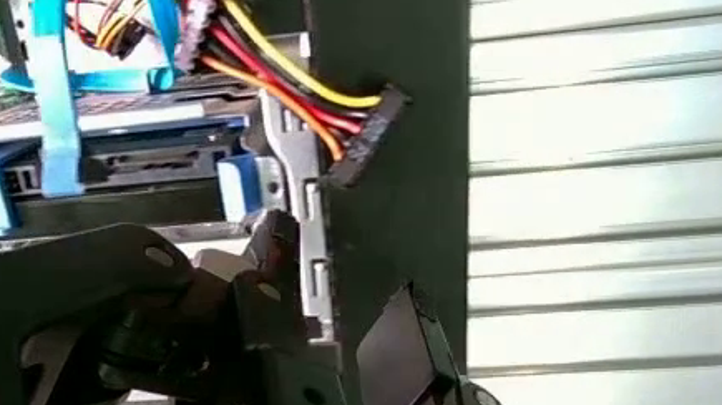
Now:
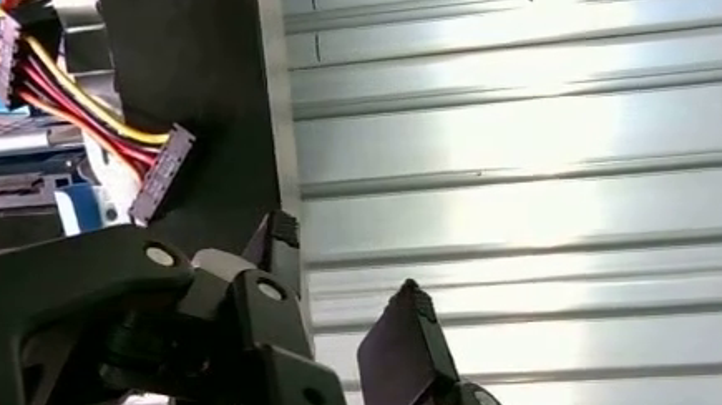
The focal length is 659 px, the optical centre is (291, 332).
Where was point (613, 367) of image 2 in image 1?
[699, 354]
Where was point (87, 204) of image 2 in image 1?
[248, 177]
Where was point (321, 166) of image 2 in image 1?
hidden
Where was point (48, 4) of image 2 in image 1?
out of view
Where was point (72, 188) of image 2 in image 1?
[234, 160]
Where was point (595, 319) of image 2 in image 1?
[684, 305]
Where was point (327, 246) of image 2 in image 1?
hidden
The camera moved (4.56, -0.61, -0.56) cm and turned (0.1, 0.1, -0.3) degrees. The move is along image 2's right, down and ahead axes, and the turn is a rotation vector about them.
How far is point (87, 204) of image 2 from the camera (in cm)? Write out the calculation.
In image 1: (248, 177)
Lens distortion: small
Corrected for the turn = (248, 177) rotated by (-0.1, -0.1, 0.3) degrees = (248, 178)
Disparity in x = 248 - 87 = 161 px
Pixels from centre = 248 - 291 = -43 px
Depth = (focal length * move right - pixels from centre * move ahead) / disparity = (659 * 4.56 - (-43) * (-0.56)) / 161 = (3005.04 - 24.08) / 161 = 2980.96 / 161 = 18.5 cm
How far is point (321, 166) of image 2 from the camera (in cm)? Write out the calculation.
In image 1: hidden, so can't triangulate
Estimated depth: about 33.4 cm
